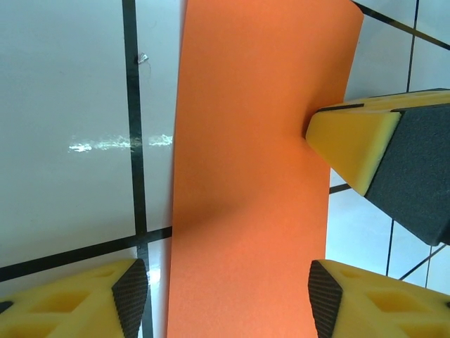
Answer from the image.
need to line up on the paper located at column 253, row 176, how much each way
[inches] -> 0.4in right; 0.6in up
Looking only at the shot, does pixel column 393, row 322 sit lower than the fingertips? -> yes
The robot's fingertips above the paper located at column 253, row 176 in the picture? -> no
